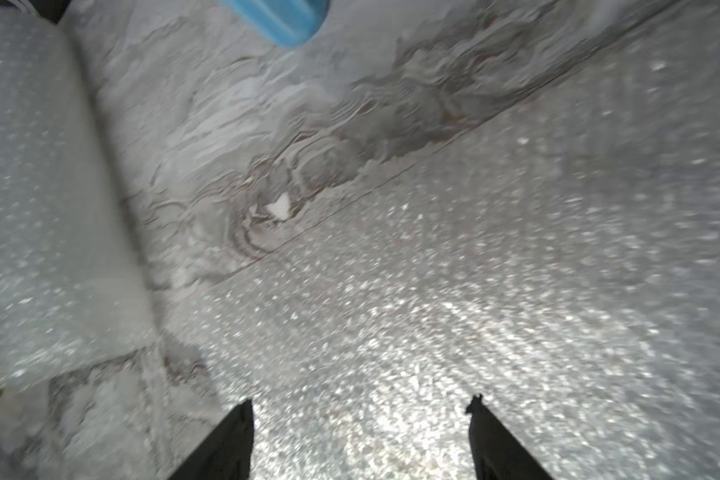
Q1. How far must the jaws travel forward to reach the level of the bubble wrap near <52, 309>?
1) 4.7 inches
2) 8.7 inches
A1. 1) 4.7 inches

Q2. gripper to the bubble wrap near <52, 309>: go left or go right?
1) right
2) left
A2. 2) left

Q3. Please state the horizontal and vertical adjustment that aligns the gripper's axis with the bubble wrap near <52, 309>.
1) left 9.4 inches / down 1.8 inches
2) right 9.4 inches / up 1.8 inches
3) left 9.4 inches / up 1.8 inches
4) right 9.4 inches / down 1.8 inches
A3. 1) left 9.4 inches / down 1.8 inches

